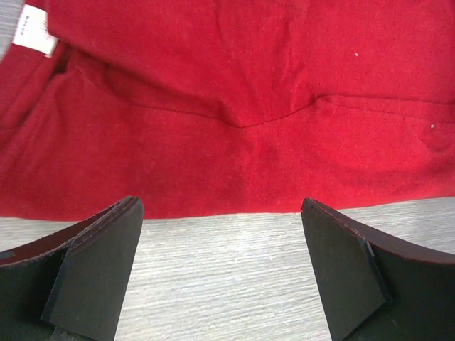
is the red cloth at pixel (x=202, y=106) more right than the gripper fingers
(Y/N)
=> N
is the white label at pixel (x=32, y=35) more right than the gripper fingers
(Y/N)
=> N
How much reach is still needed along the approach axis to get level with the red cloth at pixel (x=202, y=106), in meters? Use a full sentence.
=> Ignoring sideways offset, the red cloth at pixel (x=202, y=106) is ahead of the fingertips along the gripper's axis by 0.094 meters.
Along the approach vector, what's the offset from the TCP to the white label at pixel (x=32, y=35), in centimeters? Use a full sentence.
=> The gripper's remaining advance to be level with the white label at pixel (x=32, y=35) is 9.0 centimeters.
